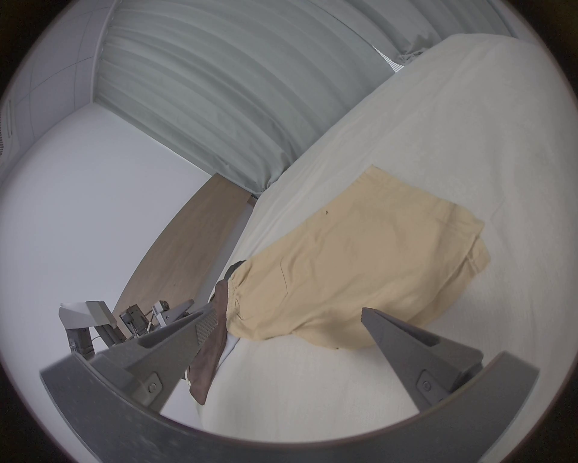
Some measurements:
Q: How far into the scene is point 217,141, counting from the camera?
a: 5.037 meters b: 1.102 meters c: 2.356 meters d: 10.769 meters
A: b: 1.102 meters
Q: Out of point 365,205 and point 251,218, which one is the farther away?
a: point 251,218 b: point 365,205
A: a: point 251,218
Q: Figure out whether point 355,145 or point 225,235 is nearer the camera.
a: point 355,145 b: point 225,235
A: a: point 355,145
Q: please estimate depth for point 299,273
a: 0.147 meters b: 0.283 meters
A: b: 0.283 meters
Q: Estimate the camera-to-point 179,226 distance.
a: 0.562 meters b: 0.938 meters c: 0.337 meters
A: b: 0.938 meters
